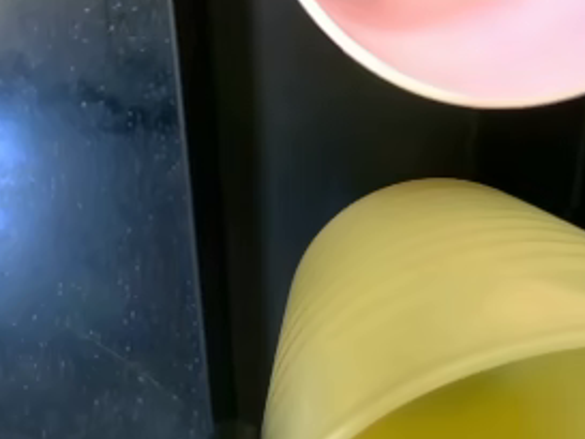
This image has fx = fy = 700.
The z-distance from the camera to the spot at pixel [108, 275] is 18.8 centimetres.
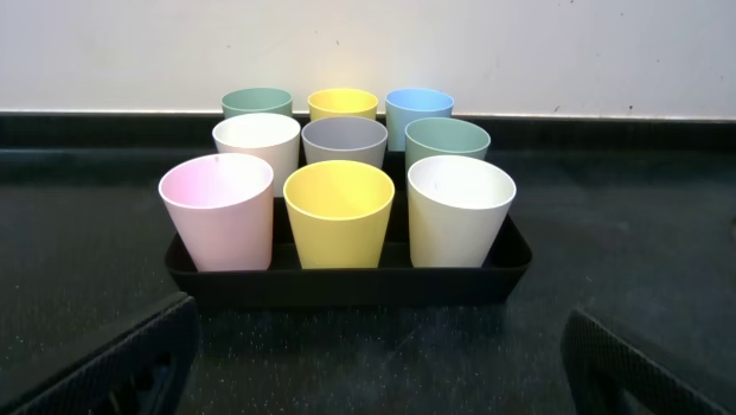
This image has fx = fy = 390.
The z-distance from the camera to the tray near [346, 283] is 26.8 centimetres.
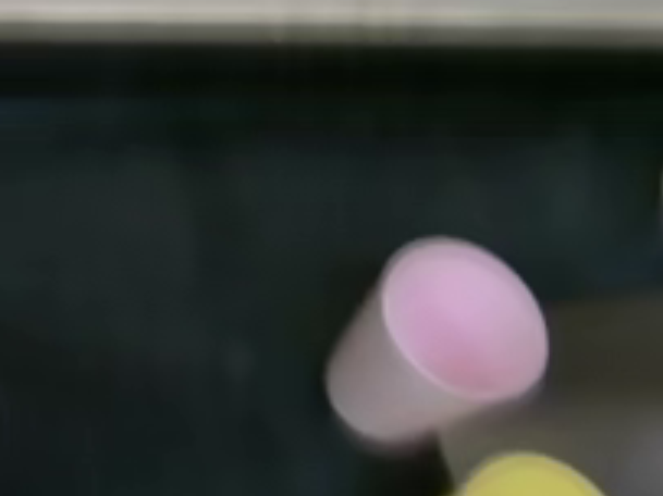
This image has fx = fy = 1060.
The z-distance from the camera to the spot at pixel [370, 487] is 53.5 centimetres.
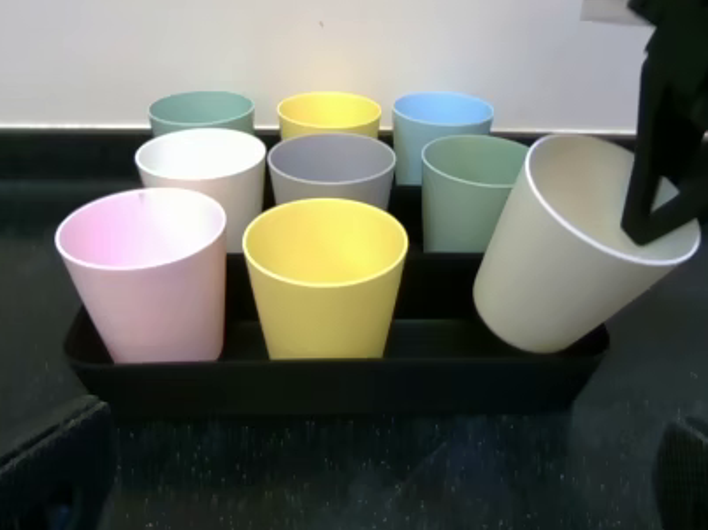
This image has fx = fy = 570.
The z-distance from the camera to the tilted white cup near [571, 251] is 22.5 centimetres.
